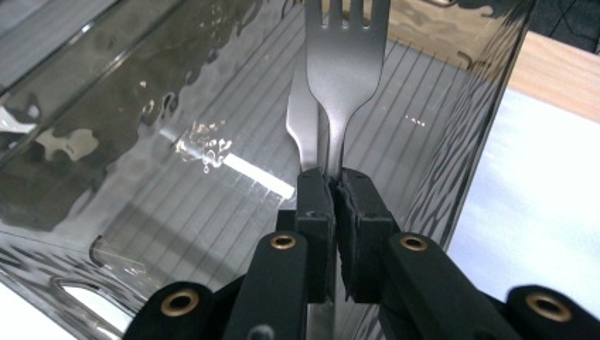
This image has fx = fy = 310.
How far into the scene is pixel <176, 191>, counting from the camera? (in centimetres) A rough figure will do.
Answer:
19 centimetres.
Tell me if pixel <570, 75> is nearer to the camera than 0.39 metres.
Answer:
Yes.
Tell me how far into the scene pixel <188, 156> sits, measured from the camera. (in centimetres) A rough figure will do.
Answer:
20 centimetres.
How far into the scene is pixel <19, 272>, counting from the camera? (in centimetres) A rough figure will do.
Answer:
10 centimetres.
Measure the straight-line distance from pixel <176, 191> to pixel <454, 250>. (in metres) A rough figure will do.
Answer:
0.17 metres.
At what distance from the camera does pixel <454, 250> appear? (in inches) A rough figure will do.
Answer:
7 inches.
